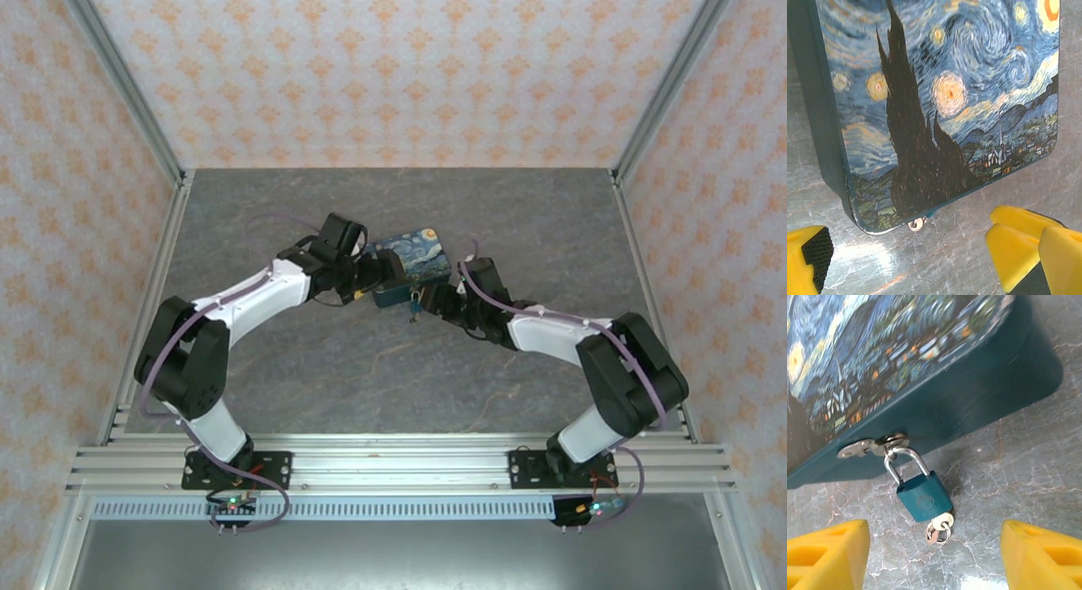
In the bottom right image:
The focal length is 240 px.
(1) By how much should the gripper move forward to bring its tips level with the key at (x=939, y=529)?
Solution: 4.3 centimeters
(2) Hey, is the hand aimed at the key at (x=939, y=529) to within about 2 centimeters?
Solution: Nope
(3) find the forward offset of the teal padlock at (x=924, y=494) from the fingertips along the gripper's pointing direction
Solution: 3.7 centimeters
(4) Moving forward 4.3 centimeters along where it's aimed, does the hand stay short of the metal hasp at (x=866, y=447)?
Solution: Nope
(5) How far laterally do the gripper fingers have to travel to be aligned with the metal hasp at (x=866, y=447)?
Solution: 3.1 centimeters to the left
